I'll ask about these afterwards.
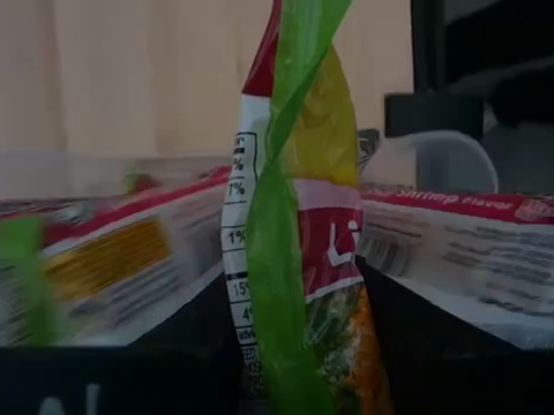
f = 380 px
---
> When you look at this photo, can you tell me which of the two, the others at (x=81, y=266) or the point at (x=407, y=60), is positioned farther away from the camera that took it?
The point at (x=407, y=60).
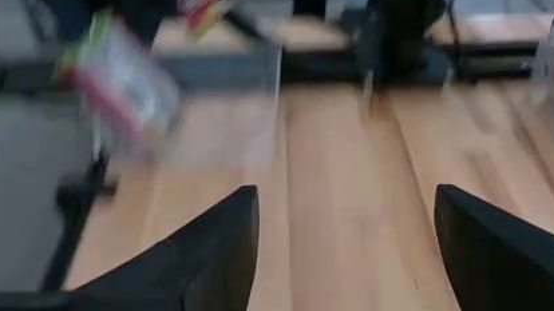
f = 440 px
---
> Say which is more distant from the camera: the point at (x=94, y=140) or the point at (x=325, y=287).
The point at (x=94, y=140).
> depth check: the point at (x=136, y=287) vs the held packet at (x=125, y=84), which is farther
The held packet at (x=125, y=84).
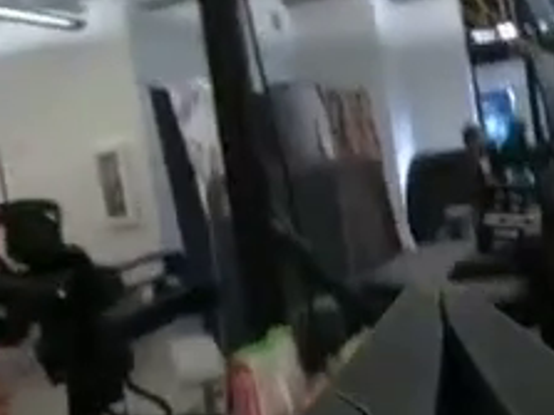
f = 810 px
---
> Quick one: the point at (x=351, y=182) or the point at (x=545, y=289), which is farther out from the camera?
The point at (x=351, y=182).
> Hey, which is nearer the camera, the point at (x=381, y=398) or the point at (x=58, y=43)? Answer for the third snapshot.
The point at (x=381, y=398).
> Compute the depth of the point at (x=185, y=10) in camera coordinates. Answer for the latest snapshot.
Roughly 4.863 m.
